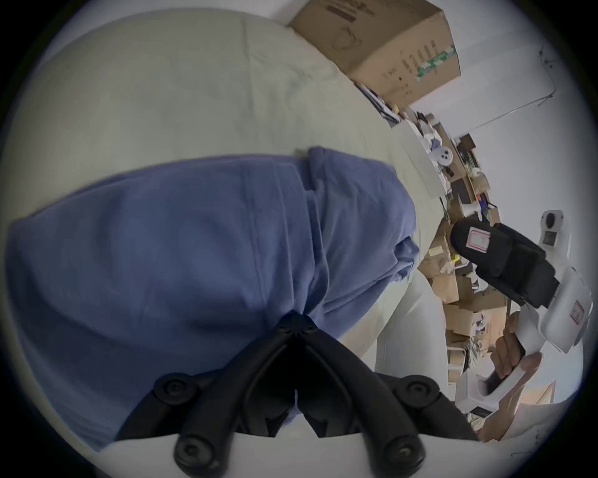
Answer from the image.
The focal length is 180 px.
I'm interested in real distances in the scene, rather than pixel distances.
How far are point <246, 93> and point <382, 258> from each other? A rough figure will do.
24 centimetres
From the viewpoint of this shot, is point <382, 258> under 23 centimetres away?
Yep.
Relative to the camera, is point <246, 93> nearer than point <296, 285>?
Nope.
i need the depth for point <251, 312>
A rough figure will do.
Estimated at 11 centimetres.
